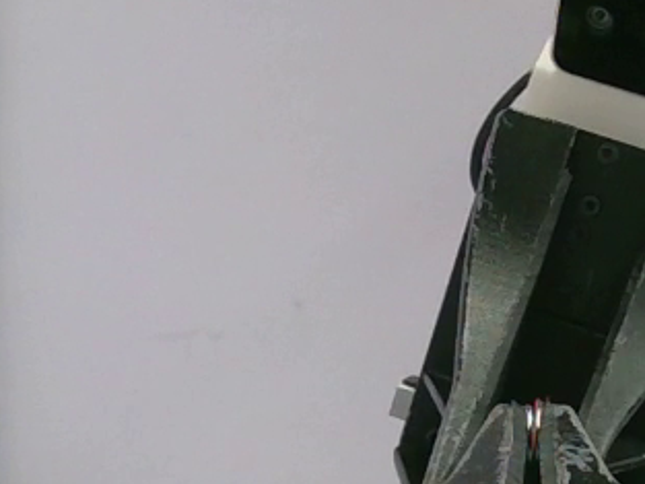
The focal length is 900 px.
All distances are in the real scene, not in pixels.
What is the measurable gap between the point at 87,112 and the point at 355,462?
0.434 m

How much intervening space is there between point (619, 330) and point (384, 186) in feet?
2.157

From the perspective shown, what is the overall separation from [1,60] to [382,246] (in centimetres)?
42.0

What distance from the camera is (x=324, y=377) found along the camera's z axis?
36.12 inches

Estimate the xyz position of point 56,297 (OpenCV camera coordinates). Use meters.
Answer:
(-0.263, 0.060, 1.009)

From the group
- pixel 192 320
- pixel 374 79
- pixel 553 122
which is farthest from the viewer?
pixel 192 320

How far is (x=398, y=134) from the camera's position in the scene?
863mm

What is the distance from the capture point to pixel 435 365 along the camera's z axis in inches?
9.77

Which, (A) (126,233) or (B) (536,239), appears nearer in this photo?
(B) (536,239)

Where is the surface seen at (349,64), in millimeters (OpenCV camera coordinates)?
(29, -165, 871)

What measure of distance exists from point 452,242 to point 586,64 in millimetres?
608

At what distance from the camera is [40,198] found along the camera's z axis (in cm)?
100.0

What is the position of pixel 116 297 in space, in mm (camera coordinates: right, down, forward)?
(-201, 59, 986)

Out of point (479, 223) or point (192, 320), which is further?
point (192, 320)

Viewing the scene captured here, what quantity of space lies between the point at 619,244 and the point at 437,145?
0.625 meters

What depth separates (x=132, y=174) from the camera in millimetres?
961

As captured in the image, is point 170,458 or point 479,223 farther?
point 170,458

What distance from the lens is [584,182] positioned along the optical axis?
0.779ft

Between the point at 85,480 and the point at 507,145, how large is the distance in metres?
0.889

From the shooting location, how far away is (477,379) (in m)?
0.201

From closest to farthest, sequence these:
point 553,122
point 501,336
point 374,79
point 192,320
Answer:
point 501,336 < point 553,122 < point 374,79 < point 192,320

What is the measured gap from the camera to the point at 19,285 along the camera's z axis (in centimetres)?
102.2

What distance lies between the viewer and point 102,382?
100.3cm
